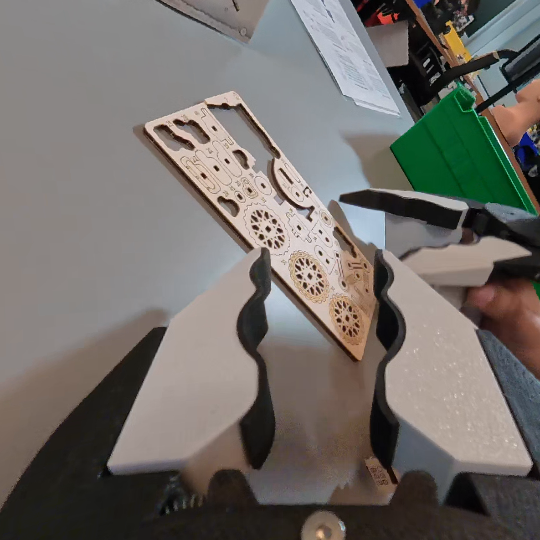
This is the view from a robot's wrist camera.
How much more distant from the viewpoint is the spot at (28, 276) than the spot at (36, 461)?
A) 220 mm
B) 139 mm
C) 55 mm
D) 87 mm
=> C
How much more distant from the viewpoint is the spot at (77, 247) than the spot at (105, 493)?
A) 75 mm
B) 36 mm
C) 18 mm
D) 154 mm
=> A
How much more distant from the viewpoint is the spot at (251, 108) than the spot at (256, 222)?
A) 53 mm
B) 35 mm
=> A
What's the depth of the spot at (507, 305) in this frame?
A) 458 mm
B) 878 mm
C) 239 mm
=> C
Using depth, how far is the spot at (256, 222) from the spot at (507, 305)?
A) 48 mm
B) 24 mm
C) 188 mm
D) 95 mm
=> C
